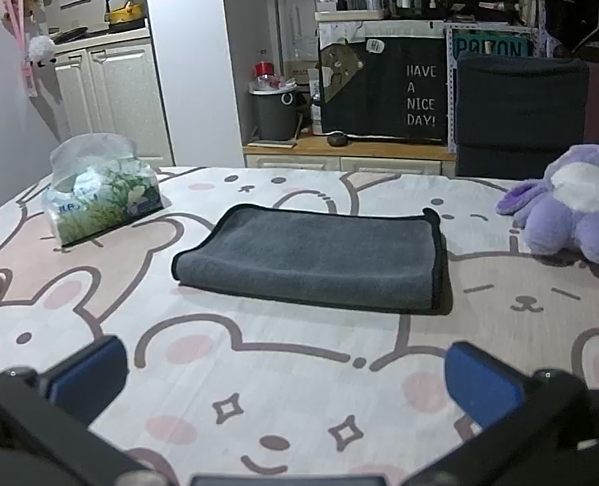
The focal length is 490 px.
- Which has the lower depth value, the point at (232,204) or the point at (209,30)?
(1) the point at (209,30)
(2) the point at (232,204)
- (2) the point at (232,204)
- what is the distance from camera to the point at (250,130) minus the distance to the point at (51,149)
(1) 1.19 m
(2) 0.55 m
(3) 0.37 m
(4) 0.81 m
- (1) 1.19 m
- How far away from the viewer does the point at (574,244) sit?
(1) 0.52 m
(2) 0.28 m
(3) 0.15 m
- (1) 0.52 m
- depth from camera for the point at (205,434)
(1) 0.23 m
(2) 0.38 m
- (2) 0.38 m
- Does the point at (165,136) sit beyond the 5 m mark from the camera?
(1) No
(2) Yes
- (1) No
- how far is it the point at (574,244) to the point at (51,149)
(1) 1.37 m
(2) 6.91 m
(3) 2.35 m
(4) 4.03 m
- (1) 1.37 m
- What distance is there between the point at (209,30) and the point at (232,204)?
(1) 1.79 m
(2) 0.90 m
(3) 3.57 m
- (1) 1.79 m
